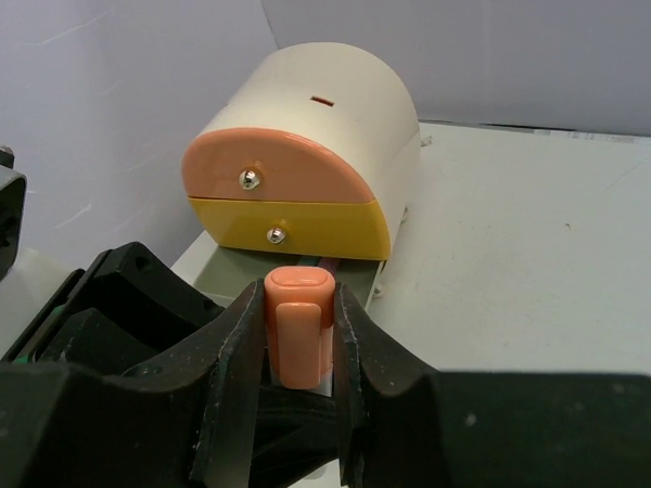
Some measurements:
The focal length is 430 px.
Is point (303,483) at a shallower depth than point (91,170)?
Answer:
Yes
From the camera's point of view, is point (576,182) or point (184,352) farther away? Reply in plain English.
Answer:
Point (576,182).
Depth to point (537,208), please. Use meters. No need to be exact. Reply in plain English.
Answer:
Maybe 0.54 metres.
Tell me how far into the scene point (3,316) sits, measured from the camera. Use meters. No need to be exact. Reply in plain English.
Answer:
That's 0.13 metres.
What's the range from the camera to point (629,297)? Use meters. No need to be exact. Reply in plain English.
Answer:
Close to 0.44 metres.
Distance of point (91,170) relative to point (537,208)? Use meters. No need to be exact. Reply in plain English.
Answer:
They're about 0.59 metres apart.
